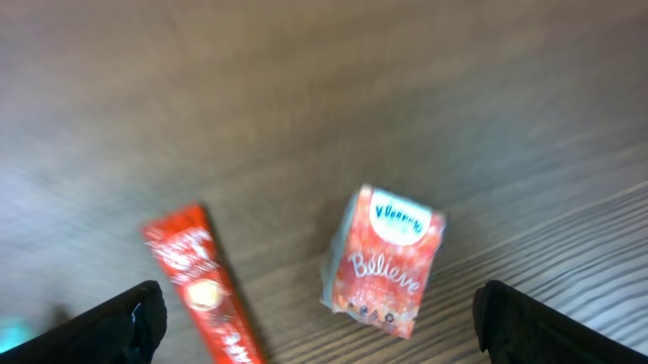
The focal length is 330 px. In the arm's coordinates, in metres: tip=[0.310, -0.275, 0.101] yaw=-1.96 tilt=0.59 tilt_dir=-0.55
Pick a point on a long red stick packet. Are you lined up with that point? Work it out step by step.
Long red stick packet: at (208, 293)
Going straight down, the gripper lands at: (303, 257)
Error right in the picture ≈ -0.054 m
Error up in the picture ≈ -0.019 m
Picture right, in the arm's axes = (cos(yaw), sin(yaw)) = (cos(-1.96), sin(-1.96)) = (-0.379, -0.925)
Picture up, in the arm's axes = (-sin(yaw), cos(yaw)) = (0.925, -0.379)
Move = error right · picture right + error up · picture up = -0.054 · (-0.379, -0.925) + (-0.019) · (0.925, -0.379) = (0.003, 0.057) m
Target = tip + move = (0.310, -0.275) + (0.003, 0.057) = (0.313, -0.218) m
Length of the move = √(0.003² + 0.057²) = 0.057 m
Lined up (within 0.02 m)? 0.057 ≥ 0.02, so no
